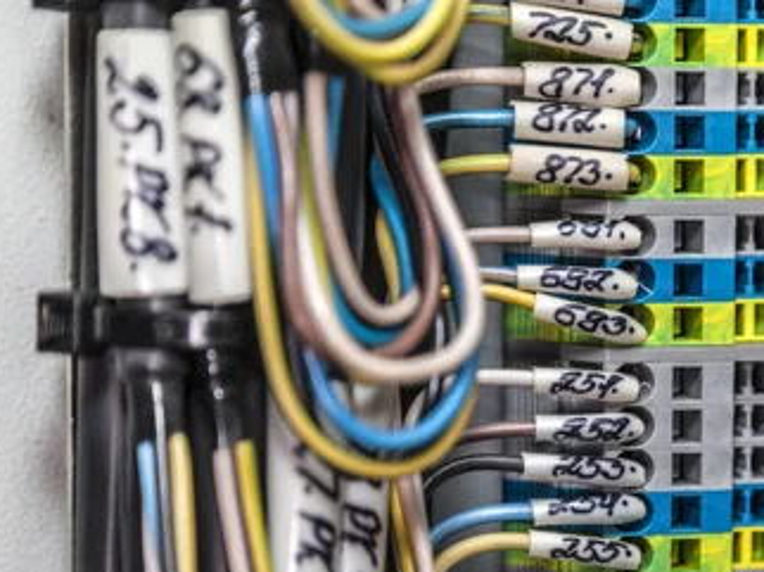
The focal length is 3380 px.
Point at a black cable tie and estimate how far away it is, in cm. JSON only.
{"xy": [136, 323], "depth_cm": 42.2}
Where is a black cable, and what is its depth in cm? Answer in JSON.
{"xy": [470, 468], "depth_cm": 46.8}
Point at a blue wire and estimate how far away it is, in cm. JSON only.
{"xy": [390, 435], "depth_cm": 41.6}
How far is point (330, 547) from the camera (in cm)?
42.5
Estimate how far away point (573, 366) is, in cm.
47.6
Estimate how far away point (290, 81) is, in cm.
41.7
